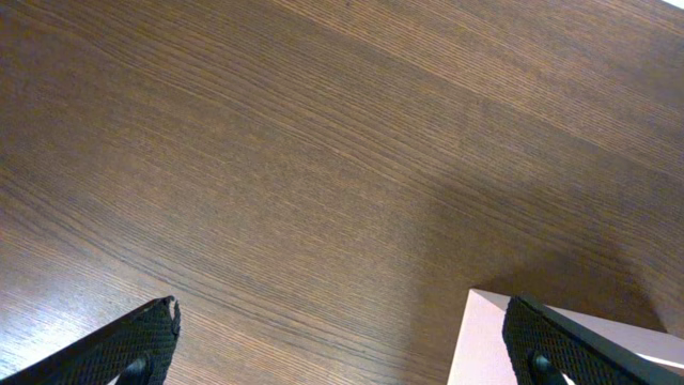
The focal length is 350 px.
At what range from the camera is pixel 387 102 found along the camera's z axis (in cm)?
31.3

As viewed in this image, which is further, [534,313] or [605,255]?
[605,255]

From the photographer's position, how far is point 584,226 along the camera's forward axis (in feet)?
1.02

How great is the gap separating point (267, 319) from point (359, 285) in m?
0.09

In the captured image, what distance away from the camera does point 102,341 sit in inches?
2.70

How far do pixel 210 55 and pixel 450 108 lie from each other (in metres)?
0.22

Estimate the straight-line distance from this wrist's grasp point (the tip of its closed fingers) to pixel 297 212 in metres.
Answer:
0.22

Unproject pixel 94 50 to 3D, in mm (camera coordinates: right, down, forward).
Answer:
(-227, -130, 312)

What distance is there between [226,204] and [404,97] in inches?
7.36

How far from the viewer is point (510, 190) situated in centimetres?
31.2

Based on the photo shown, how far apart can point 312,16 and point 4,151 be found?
302 millimetres

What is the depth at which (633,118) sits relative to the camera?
1.033 ft

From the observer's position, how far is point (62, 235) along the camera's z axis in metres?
0.31

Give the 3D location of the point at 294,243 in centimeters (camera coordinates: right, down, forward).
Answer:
(-4.4, 4.4, 30.9)

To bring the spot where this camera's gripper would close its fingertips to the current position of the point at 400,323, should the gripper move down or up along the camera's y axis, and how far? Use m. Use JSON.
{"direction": "down", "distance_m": 0.082}

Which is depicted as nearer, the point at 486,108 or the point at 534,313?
the point at 534,313

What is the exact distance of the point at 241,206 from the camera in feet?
1.02

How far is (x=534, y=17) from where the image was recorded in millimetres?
317

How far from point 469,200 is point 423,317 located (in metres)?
0.11

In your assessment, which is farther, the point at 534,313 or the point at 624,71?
the point at 624,71

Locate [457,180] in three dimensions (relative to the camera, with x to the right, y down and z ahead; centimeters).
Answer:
(10.3, -1.2, 31.2)

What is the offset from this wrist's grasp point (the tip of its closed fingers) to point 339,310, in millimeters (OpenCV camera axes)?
(-3, 70, 213)

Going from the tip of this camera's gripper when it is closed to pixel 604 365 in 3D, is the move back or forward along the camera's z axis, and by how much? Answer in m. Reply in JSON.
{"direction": "back", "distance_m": 0.034}

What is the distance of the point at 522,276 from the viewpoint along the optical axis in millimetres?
311

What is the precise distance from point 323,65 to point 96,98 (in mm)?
207
